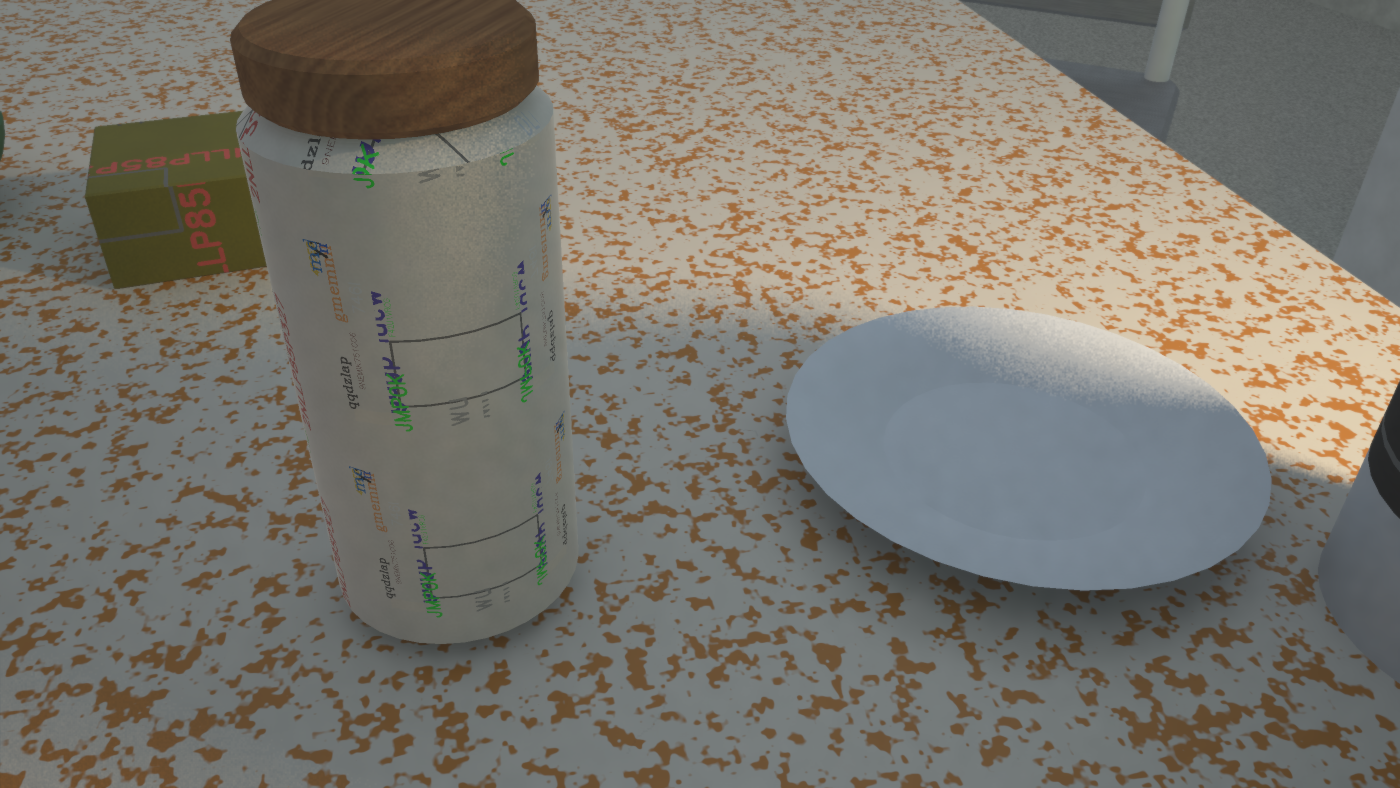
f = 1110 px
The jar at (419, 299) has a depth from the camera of 224 mm.
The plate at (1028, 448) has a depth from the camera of 355 mm.
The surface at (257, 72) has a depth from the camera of 206 mm.
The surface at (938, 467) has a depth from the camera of 346 mm.
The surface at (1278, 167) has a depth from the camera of 2277 mm.
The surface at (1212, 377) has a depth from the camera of 399 mm.
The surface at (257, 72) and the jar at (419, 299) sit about 51 mm from each other.
